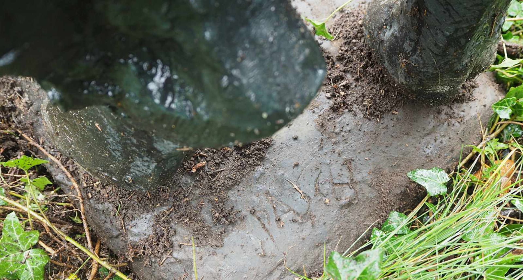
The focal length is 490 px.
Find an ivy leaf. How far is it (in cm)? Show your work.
Location: (431, 180)
Endpoints: (409, 172), (446, 186)
Apparent size = √((446 - 409)² + (186 - 172)²) = 40 px
True size ≈ 3.7 cm
Depth = focal length · true size / apparent size = 490 · 3.7 / 40 = 45.3 cm
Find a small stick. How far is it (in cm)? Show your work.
Location: (72, 180)
Endpoints: (19, 129), (92, 249)
Apparent size = √((92 - 19)² + (249 - 129)²) = 140 px
True size ≈ 13.3 cm
Depth = focal length · true size / apparent size = 490 · 13.3 / 140 = 46.5 cm
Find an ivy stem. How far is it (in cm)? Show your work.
Location: (484, 143)
Endpoints: (457, 166), (514, 116)
Apparent size = √((514 - 457)² + (166 - 116)²) = 76 px
True size ≈ 7.5 cm
Depth = focal length · true size / apparent size = 490 · 7.5 / 76 = 48.4 cm
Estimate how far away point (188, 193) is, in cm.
43.2
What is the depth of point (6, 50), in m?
0.26
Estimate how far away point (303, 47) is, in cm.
26.7
